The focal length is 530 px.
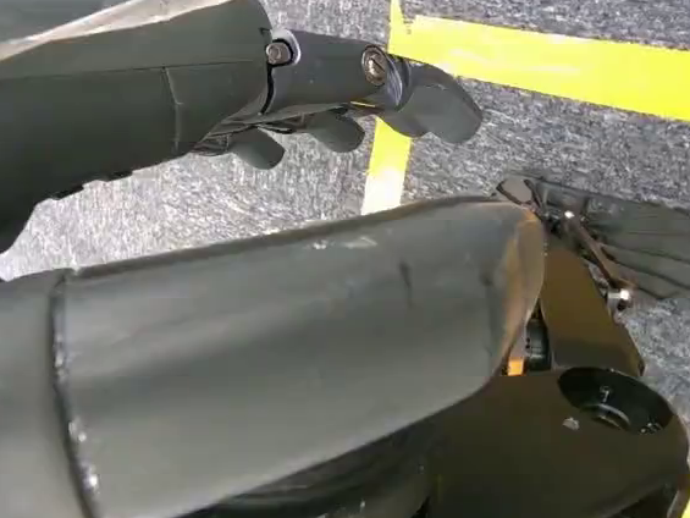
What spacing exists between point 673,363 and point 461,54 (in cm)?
38.5

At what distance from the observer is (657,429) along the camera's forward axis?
8.45 inches

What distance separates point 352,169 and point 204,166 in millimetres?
305

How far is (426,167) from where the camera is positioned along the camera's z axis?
0.623 metres

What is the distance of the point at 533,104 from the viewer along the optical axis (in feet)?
1.749

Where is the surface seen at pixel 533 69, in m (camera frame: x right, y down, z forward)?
(0.189, -0.191, 0.525)

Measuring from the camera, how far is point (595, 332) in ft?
0.942

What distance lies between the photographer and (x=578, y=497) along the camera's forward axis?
170mm

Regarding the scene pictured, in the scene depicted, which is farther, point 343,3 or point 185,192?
point 185,192

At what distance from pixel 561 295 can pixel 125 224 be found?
93.6 cm

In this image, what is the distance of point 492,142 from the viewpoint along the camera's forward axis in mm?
568

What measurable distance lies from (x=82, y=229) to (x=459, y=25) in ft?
3.091

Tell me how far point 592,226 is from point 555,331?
0.278 meters

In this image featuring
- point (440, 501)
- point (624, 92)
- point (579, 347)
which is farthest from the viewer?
point (624, 92)

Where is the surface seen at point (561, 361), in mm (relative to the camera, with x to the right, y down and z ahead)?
(107, 51, 259)

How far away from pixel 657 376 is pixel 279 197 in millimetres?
535

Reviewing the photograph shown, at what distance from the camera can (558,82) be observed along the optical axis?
1.685 feet

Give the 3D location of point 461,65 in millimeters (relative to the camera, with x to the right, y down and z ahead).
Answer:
(126, -211, 569)

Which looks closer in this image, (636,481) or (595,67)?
(636,481)

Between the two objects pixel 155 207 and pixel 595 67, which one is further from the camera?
pixel 155 207

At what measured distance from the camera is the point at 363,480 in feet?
0.370

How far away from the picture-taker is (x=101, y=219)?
3.617 feet

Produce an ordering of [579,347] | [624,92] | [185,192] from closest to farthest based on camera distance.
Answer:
[579,347] → [624,92] → [185,192]
